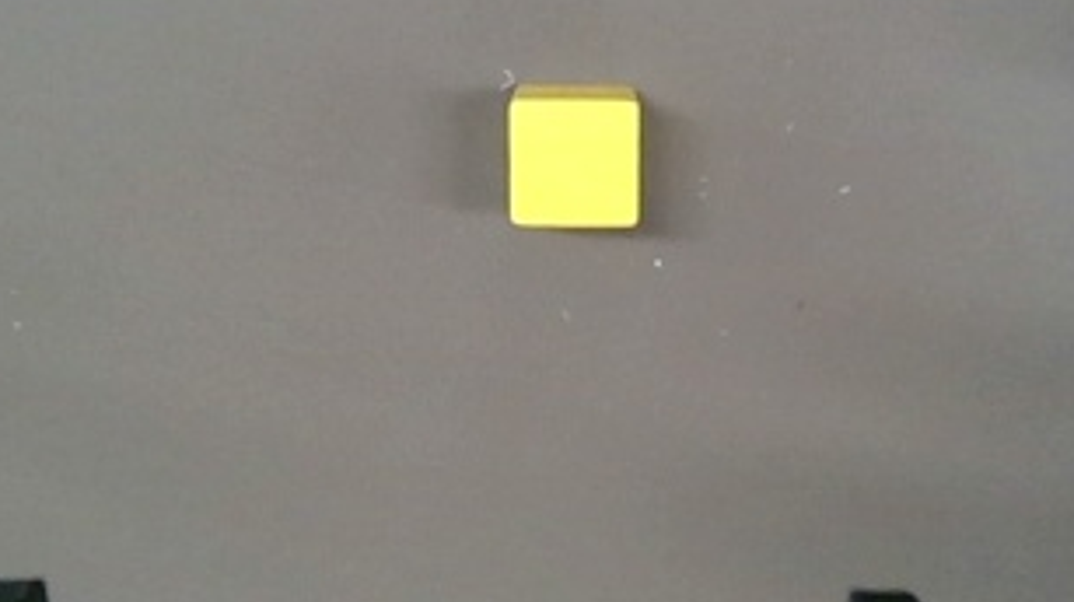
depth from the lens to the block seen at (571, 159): 52 centimetres
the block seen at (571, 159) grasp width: 5 centimetres
